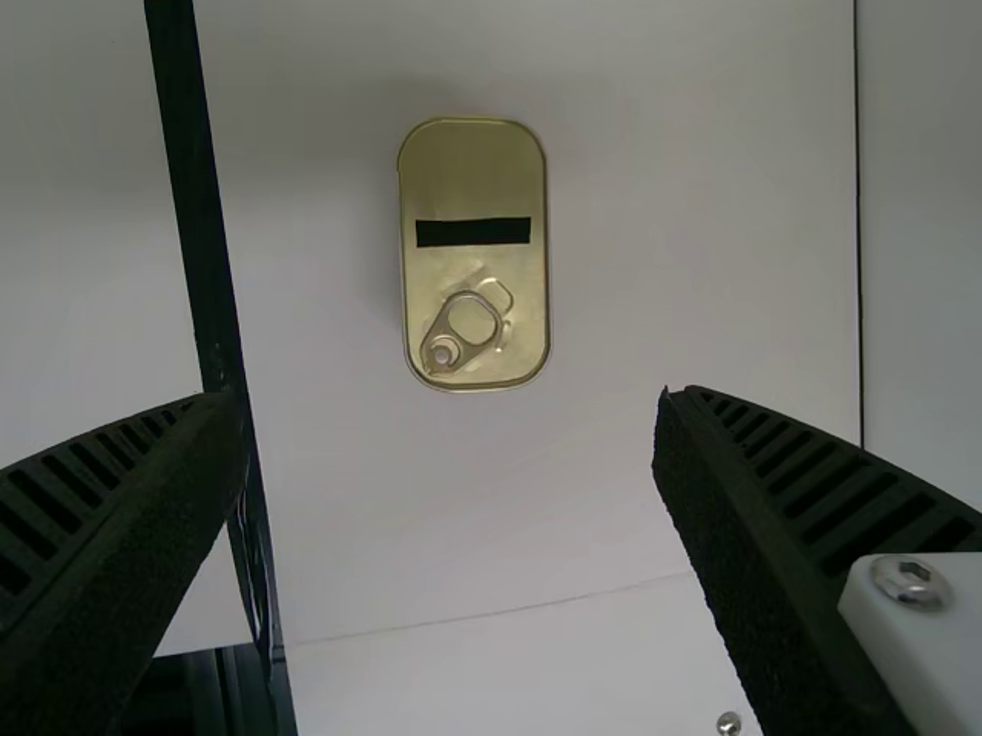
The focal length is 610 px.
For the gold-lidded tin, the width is 5.6 centimetres.
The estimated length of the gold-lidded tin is 10.0 centimetres.
